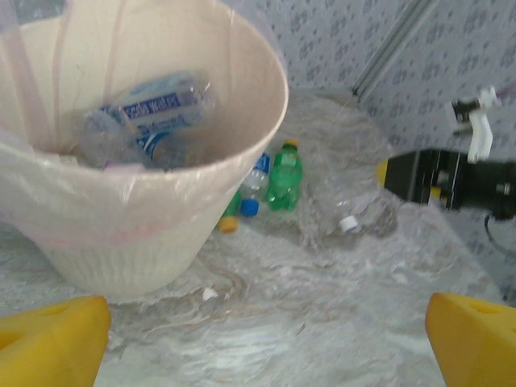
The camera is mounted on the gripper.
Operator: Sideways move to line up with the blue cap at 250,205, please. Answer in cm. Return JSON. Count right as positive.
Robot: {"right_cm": -2.5}
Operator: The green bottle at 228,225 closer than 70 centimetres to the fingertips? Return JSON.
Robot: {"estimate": true}
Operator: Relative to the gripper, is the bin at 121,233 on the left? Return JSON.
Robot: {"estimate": true}
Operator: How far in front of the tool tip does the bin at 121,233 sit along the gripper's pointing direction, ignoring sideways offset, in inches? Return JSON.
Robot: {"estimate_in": 4.7}
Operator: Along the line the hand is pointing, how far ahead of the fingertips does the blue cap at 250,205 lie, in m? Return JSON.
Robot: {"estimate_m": 0.397}
